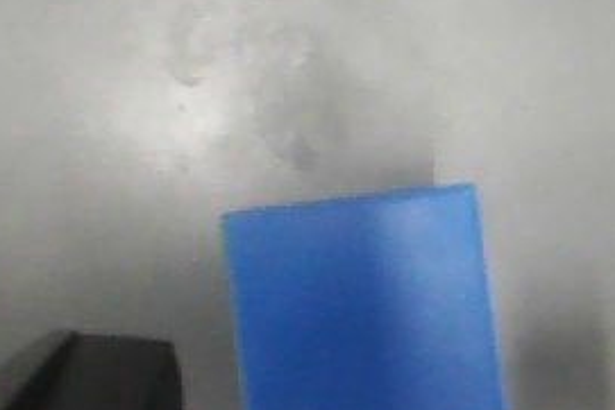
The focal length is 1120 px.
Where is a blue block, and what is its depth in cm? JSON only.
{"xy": [364, 306], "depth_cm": 15.0}
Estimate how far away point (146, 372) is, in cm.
10.7
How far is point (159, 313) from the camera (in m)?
0.18
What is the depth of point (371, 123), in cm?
18.9
